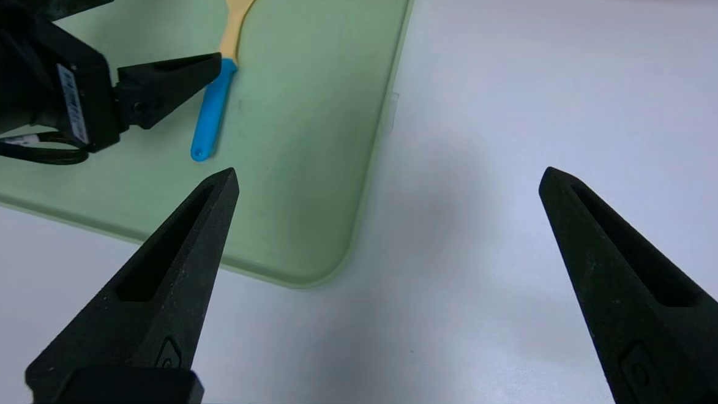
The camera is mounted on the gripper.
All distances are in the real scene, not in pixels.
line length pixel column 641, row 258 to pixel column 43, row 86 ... 241 mm
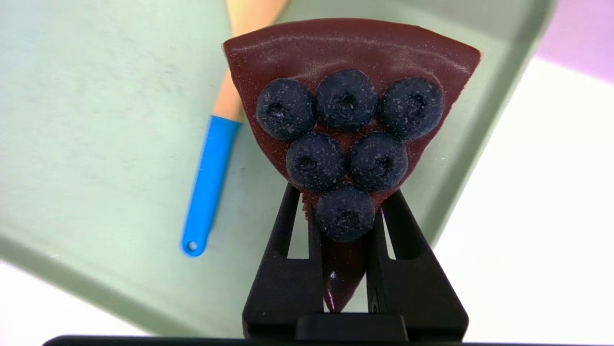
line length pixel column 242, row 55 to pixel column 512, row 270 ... 175 mm
